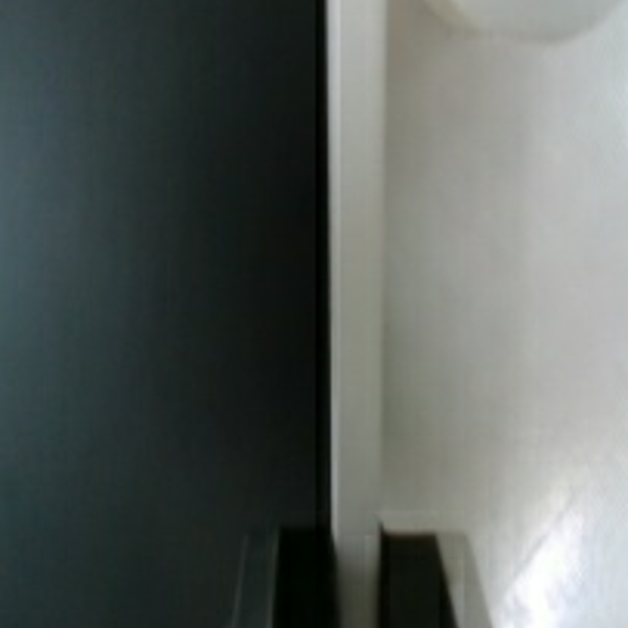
1. Not the pixel distance, the real one: how far is the surface at (x=13, y=304) from the surface at (x=199, y=190)?
A) 1.7 inches
B) 0.8 inches
A
2. Tell me the distance from the camera to the surface at (x=199, y=190).
A) 1.9 inches
B) 0.9 inches
C) 3.9 inches
D) 7.9 inches
C
3. Has the surface at (x=202, y=177) got more than 6 inches of space between it and the camera?
A) Yes
B) No
B
4. Estimate the real-world distance between the surface at (x=298, y=341) and the surface at (x=202, y=177).
A) 1.1 inches
B) 0.6 inches
A
5. distance from the surface at (x=289, y=174) to the surface at (x=264, y=66)?
A) 1.1 inches
B) 0.5 inches
B
